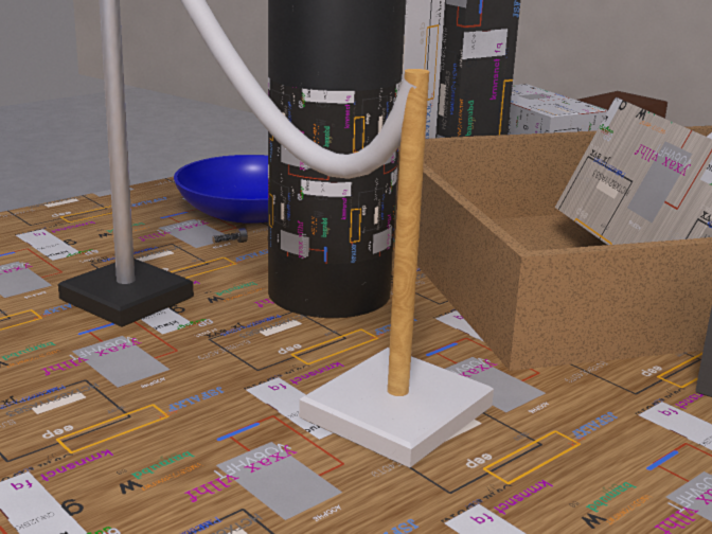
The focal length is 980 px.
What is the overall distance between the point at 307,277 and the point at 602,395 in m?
0.203

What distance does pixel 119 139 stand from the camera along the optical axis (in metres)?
0.631

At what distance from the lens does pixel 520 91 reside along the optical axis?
992 millimetres

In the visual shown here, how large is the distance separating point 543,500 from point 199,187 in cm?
48.8

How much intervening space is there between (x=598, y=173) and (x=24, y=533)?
0.510 m

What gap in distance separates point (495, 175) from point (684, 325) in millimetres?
254

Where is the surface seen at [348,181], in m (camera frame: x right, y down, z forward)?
(-0.005, -0.055, 0.631)

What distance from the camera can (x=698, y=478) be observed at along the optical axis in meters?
0.508

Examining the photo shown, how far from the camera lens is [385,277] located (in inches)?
26.76

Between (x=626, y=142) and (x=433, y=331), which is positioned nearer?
(x=433, y=331)

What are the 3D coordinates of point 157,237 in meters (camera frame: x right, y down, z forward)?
(-0.161, -0.024, 0.794)

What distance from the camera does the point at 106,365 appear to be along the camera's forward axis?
59.4 centimetres

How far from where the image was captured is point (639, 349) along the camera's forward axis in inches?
24.74

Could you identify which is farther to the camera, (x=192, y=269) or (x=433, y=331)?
(x=192, y=269)

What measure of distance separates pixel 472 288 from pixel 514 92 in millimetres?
388

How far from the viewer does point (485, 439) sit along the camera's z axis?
0.534m

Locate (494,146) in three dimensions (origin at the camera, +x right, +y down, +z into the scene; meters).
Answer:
(0.115, -0.101, 0.829)

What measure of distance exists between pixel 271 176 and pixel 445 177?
8.53 inches

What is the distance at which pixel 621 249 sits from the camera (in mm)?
596

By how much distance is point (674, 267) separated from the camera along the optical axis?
61.2 centimetres
